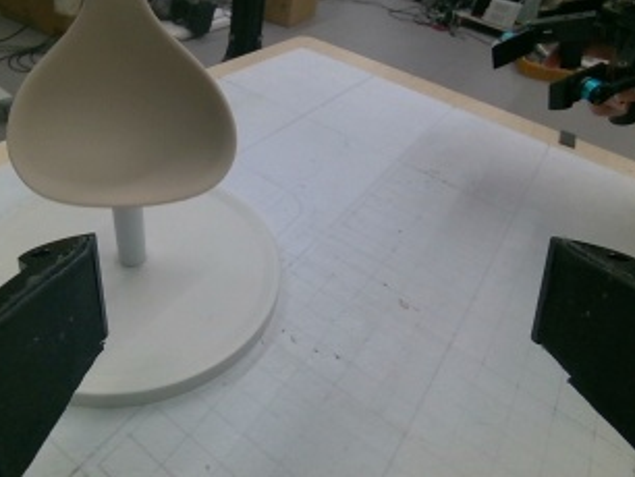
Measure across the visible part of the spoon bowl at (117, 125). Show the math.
Actual span ≈ 9.1 cm
Edges: (51, 51), (200, 192)
Span in pixels = sqrt((200 - 51)^2 + (192 - 51)^2) = 205 px
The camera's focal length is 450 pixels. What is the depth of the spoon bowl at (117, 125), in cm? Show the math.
Distance from the camera = focal length * actual span / span in pixels = 450 * 9.1 / 205 = 20.0 cm
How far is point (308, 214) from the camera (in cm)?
39.7
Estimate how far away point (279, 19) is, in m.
2.609
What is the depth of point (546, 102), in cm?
226.9
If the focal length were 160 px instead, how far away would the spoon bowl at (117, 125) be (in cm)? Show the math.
Distance from the camera = focal length * actual span / span in pixels = 160 * 9.1 / 205 = 7.1 cm
